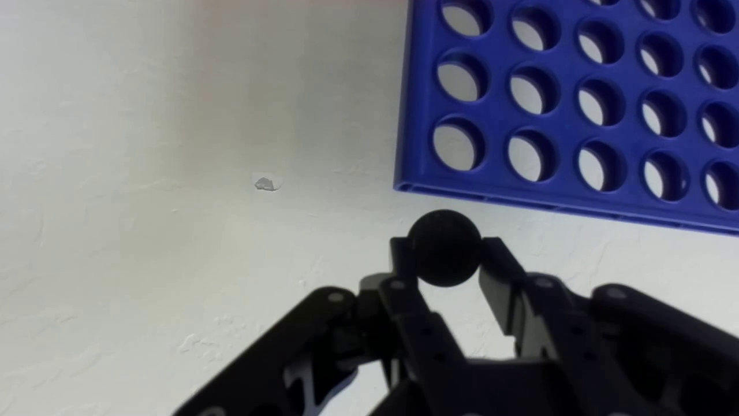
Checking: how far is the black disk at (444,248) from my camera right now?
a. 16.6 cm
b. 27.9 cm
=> a
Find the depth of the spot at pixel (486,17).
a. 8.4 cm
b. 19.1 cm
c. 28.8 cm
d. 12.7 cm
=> b
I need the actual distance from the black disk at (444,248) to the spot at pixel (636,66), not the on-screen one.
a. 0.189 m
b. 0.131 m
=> b
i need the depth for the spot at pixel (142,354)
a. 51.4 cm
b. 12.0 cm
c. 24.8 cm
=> c
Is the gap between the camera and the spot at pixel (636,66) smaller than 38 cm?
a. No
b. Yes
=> b
